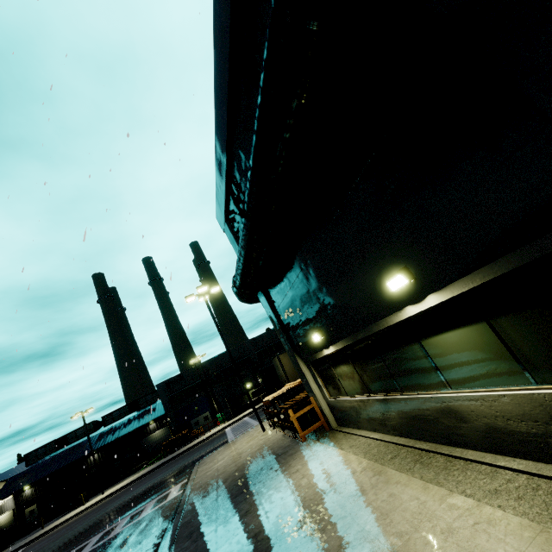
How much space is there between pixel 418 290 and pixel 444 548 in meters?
3.33

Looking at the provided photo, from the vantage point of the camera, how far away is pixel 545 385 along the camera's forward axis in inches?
139

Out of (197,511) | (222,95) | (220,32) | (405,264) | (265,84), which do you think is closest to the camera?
(265,84)

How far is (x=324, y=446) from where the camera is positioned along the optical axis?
879 cm

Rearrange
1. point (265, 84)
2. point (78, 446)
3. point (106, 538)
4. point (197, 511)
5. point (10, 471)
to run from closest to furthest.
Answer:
point (265, 84), point (197, 511), point (106, 538), point (78, 446), point (10, 471)

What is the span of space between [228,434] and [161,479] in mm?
7052

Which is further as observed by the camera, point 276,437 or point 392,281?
point 276,437

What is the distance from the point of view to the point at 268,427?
17.4 meters

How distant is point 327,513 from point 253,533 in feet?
6.41

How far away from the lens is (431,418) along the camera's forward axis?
5555 millimetres

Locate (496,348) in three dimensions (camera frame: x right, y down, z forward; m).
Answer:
(3.16, 1.05, 3.96)

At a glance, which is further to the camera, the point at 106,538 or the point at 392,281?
the point at 106,538

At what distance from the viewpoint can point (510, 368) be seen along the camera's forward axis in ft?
12.8

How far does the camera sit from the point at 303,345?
34.7ft

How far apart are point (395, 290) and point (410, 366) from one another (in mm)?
1912

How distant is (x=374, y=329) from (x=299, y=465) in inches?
206

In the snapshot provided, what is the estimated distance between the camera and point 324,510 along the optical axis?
17.6 feet

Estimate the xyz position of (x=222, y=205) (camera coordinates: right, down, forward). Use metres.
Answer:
(-2.39, -3.17, 12.45)

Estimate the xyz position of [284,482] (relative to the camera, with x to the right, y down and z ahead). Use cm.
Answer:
(23, 578, 772)

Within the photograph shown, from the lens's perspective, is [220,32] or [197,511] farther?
[197,511]

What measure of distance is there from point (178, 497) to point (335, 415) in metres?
9.81

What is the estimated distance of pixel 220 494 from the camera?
9656 millimetres

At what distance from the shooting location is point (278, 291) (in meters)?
10.9
